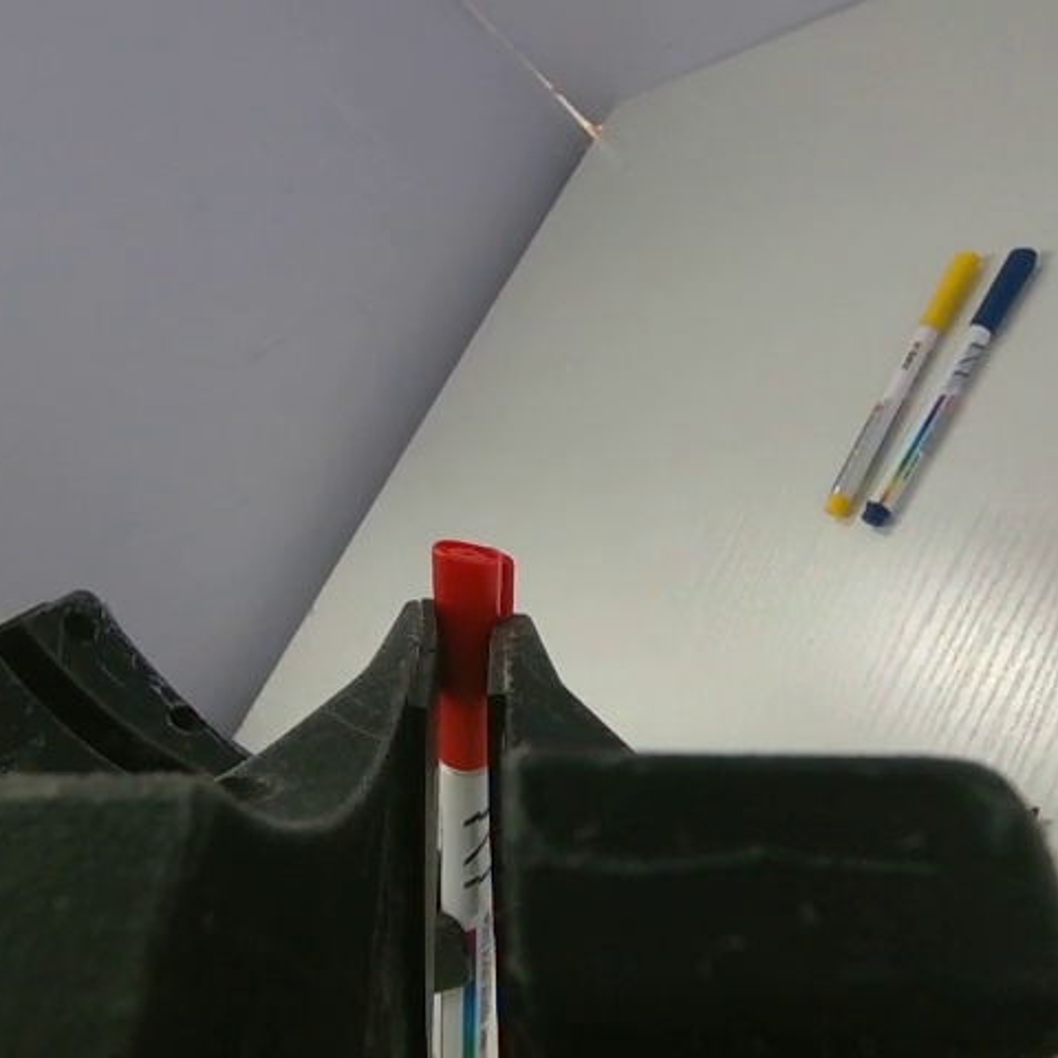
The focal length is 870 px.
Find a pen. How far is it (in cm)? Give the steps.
Location: (1012, 276)
Endpoints: (873, 524), (1028, 249)
Size in pixels = √((1028 - 873)² + (524 - 249)²) = 316 px
True size ≈ 14.1 cm
Distance = focal length × true size / size in pixels = 870 × 14.1 / 316 = 38.8 cm
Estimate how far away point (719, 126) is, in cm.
66.0
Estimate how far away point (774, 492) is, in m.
0.428
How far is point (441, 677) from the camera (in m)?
0.143
